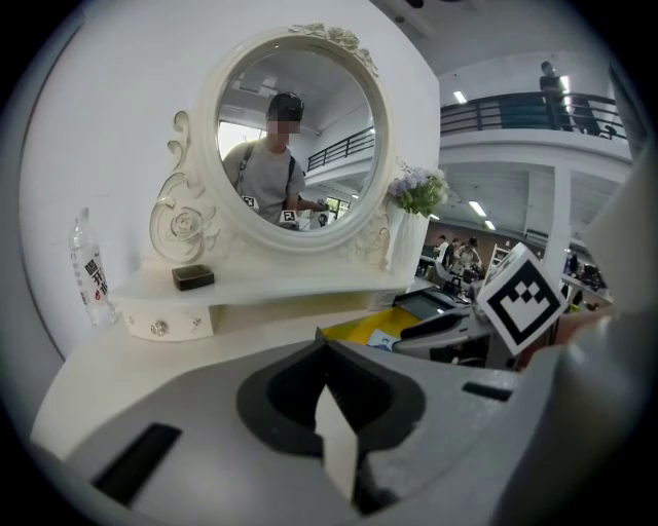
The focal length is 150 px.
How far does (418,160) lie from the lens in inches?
19.93

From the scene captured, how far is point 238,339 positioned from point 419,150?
33.59 inches

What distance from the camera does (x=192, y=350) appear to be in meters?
0.19

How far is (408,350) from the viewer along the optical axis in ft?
0.53

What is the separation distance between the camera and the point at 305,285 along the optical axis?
31.9cm

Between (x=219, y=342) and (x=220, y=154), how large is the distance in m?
0.35

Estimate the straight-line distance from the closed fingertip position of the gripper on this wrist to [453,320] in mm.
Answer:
173

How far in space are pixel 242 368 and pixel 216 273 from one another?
0.955 feet

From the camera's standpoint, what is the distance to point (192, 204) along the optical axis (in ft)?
0.78

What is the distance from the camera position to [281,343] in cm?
26.5

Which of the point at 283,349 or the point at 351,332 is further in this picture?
the point at 351,332

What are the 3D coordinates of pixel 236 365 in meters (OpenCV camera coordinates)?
(-0.046, 0.052, 0.064)

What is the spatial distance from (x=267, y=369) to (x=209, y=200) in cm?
32.8

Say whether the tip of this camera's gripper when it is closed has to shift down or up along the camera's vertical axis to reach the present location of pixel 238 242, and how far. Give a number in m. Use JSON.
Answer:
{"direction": "up", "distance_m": 0.098}

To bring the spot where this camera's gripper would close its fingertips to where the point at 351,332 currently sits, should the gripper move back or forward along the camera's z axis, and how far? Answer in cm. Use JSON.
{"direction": "forward", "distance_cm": 18.6}

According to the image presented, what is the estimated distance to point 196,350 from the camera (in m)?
0.19

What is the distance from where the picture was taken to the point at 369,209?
436 mm

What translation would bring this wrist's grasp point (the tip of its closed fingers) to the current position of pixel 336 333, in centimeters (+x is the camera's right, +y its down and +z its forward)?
(1.0, 7.7, 16.4)

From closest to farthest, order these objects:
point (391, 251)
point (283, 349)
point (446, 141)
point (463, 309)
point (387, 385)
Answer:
point (387, 385)
point (283, 349)
point (463, 309)
point (391, 251)
point (446, 141)

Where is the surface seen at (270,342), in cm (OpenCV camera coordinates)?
(-10.4, 14.7, 26.1)

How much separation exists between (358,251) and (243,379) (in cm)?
45.3

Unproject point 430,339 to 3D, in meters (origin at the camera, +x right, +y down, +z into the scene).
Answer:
(0.119, 0.088, 0.149)

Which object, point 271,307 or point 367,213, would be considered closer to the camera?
point 271,307

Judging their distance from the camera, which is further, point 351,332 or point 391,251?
point 391,251

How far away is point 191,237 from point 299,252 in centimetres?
24.0

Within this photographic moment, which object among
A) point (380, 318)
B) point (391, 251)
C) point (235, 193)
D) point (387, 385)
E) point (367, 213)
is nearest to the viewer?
point (387, 385)

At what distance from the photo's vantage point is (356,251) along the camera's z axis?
1.553 feet
